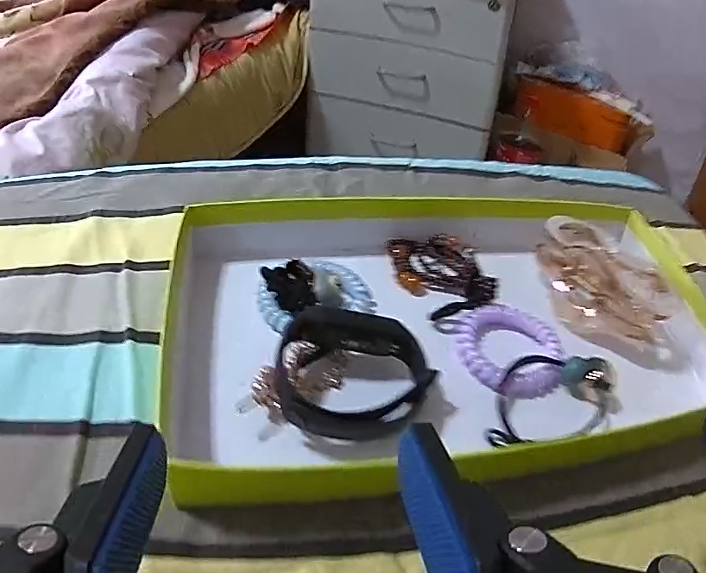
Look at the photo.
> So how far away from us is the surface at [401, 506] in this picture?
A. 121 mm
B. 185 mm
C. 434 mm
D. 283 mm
B. 185 mm
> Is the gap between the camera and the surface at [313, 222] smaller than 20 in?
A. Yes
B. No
A. Yes
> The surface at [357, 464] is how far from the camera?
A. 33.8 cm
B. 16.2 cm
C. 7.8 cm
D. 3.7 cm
B. 16.2 cm
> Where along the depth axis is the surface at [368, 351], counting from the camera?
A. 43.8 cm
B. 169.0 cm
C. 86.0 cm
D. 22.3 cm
D. 22.3 cm
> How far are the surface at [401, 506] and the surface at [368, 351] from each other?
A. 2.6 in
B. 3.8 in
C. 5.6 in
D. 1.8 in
A. 2.6 in
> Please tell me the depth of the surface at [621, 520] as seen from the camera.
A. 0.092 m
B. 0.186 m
B. 0.186 m
